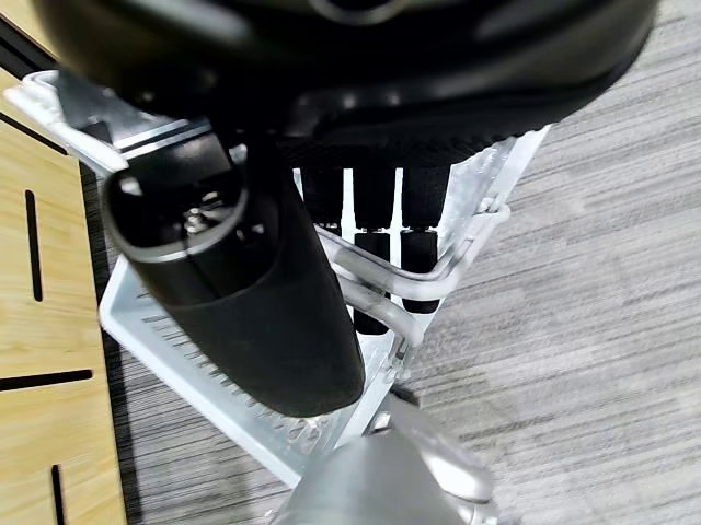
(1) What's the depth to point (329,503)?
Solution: It's roughly 15.8cm from the lens.
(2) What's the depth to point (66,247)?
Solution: It's roughly 57.1cm from the lens.
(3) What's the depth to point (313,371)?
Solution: It's roughly 7.3cm from the lens.
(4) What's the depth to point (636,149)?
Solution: It's roughly 58.0cm from the lens.
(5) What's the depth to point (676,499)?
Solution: It's roughly 48.3cm from the lens.
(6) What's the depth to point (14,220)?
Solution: It's roughly 49.5cm from the lens.
